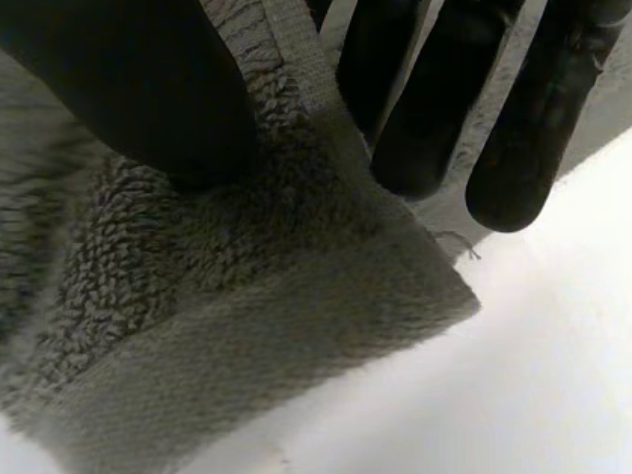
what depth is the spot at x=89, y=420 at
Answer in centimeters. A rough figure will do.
13 cm.

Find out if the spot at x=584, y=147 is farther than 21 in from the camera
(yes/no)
No.

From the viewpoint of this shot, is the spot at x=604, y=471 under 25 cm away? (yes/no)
Yes.

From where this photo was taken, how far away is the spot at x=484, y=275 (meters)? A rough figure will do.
0.19 m.

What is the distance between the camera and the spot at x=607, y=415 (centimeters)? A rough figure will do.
20 cm.

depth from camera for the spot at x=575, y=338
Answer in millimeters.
198 mm.

